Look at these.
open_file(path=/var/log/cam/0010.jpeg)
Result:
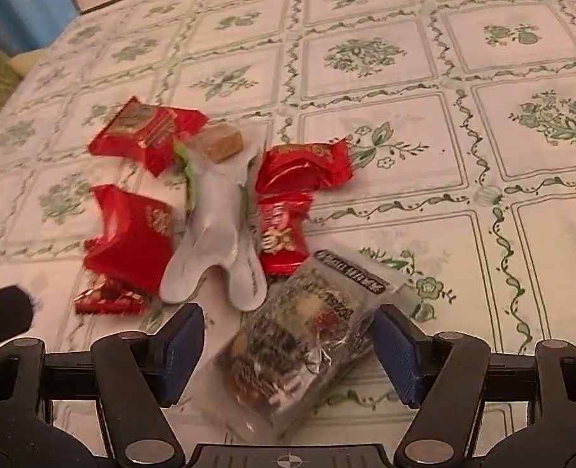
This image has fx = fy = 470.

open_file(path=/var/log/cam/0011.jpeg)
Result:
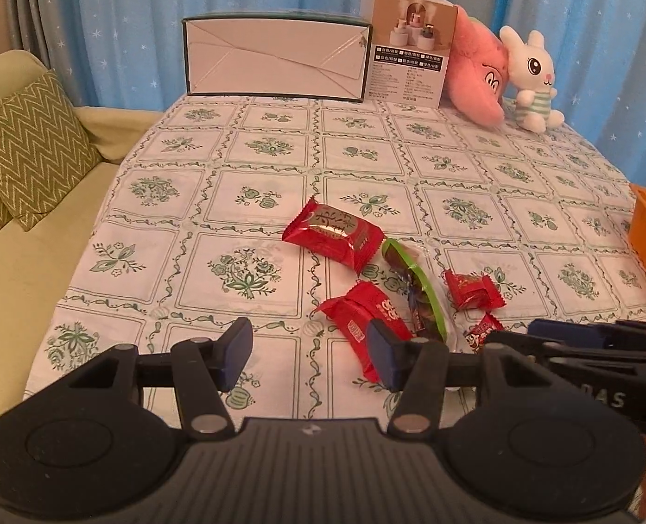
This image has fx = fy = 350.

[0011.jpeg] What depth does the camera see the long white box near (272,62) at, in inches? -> 17.1 inches
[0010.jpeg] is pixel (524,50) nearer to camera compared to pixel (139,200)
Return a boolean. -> False
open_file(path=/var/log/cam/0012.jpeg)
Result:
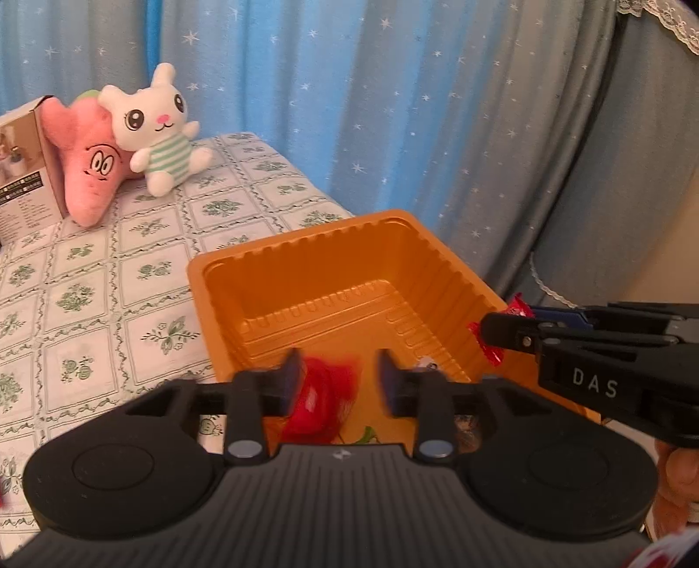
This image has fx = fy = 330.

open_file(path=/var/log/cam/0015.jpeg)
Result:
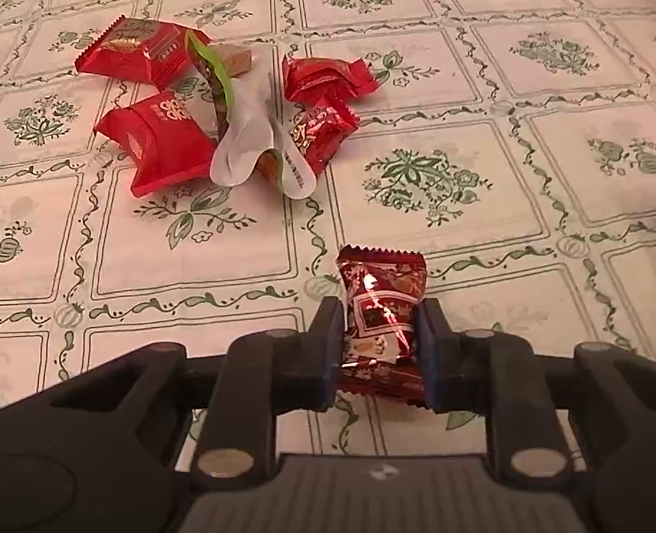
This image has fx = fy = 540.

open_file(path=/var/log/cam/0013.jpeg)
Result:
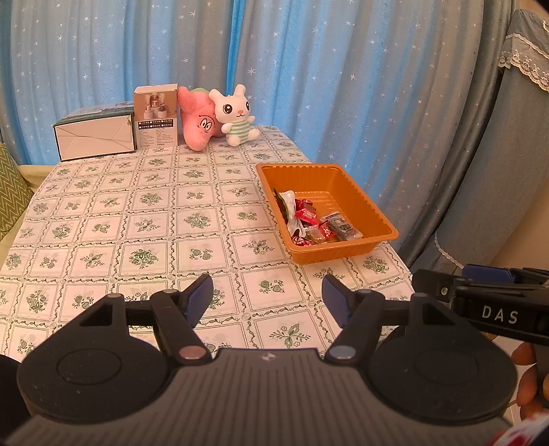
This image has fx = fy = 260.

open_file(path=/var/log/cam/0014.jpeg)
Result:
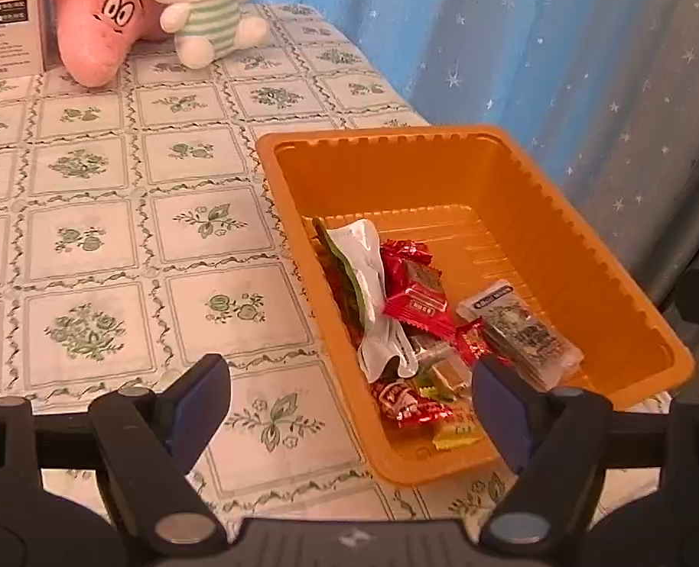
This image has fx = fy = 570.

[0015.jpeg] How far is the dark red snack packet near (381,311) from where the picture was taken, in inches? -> 5.8 inches
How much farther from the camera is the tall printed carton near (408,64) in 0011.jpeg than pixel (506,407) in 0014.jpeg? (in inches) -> 13.5 inches
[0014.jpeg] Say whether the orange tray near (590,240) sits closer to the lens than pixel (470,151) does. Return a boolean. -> True
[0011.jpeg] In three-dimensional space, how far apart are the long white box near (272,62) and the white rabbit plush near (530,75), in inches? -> 16.5 inches
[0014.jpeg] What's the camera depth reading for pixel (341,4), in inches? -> 32.7 inches
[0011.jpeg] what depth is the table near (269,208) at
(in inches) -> 11.5 inches
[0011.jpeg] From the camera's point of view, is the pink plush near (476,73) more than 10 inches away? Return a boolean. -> True
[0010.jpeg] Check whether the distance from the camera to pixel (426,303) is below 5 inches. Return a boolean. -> False
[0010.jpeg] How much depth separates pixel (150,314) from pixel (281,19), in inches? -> 5.3 inches
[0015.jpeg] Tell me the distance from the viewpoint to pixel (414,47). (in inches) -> 11.1 inches
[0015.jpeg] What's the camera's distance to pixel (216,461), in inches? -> 2.6 inches
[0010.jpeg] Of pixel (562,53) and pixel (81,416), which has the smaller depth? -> Pixel (81,416)
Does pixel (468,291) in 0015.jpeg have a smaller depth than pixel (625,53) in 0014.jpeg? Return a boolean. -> True
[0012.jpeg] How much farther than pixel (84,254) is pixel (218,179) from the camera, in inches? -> 5.7 inches
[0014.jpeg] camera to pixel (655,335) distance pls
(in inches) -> 12.7 inches
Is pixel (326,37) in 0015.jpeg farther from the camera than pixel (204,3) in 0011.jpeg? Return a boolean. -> False
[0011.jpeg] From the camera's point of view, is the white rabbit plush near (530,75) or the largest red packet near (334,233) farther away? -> The white rabbit plush
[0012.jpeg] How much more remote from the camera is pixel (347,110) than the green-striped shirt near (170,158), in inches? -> 12.3 inches
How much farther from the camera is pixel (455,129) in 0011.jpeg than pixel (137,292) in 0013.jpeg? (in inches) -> 4.3 inches
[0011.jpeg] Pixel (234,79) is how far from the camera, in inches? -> 17.5 inches
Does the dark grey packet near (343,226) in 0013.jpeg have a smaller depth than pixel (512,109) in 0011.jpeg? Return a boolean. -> True
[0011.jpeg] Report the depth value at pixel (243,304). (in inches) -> 8.8 inches
